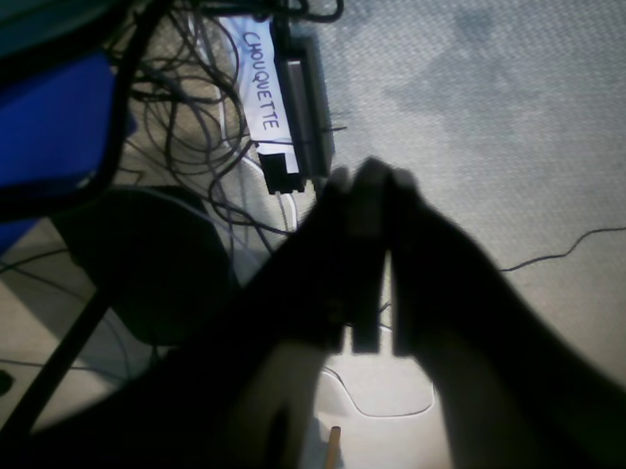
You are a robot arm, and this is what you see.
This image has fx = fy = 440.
i need the depth for pixel column 528, row 11
Use cm. Answer in JSON.
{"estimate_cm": 53.2}

Q: distance between pixel column 624, row 19 and the floor at column 581, row 99? Use cm. Answer in JSON.
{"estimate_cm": 11.3}

Check whether the distance from the camera to pixel column 484, row 70 is below 30 centimetres. Answer in JSON.
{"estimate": false}

